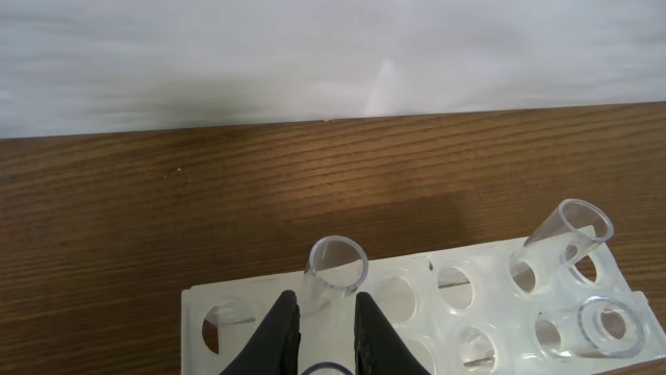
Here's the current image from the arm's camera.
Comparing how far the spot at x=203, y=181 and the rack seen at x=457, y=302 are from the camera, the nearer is the rack seen at x=457, y=302.
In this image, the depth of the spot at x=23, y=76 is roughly 0.198 m.
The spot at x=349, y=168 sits 0.260 m from the camera.
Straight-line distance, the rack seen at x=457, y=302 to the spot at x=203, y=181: 0.183 m.
